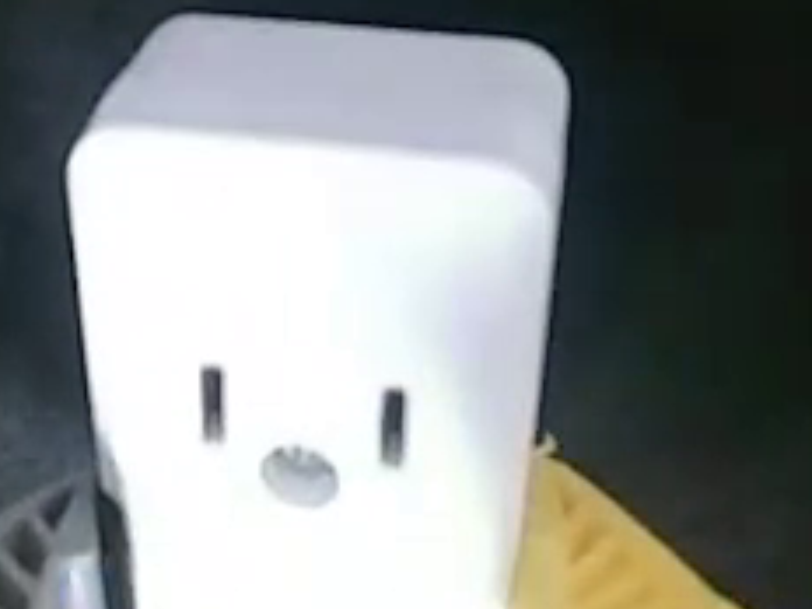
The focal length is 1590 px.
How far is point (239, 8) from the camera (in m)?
0.117
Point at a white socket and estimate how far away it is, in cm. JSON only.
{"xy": [320, 327], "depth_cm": 10.6}
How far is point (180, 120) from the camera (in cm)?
10.0
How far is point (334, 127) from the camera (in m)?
0.100
